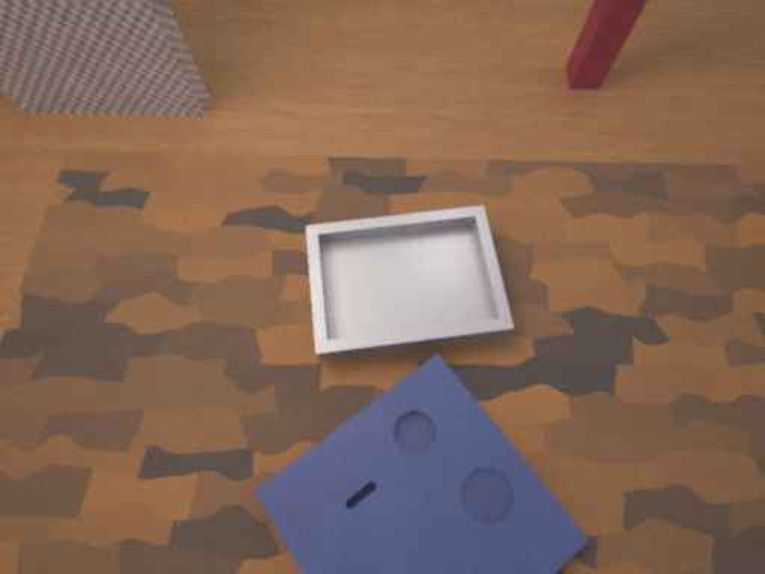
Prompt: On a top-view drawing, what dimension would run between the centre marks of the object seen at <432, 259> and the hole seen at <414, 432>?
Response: around 11.2 cm

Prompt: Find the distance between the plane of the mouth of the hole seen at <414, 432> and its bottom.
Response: around 0.5 cm

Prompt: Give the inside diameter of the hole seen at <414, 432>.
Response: around 2.8 cm

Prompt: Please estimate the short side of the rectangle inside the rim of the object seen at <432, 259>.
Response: around 8.6 cm

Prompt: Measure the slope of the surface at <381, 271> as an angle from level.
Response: around 0°

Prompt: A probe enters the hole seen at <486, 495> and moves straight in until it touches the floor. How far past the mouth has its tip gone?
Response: around 0.3 cm

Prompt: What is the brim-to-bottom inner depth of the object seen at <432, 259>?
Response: around 1.5 cm

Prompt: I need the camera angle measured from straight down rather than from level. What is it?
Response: around 23°

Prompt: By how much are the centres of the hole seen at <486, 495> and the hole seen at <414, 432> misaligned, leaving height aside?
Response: around 6.1 cm

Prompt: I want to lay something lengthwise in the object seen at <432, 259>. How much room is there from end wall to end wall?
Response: around 12.4 cm

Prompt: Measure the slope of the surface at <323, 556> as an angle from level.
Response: around 0°

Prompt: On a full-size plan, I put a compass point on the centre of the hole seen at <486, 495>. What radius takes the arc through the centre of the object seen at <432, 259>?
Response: around 15.9 cm

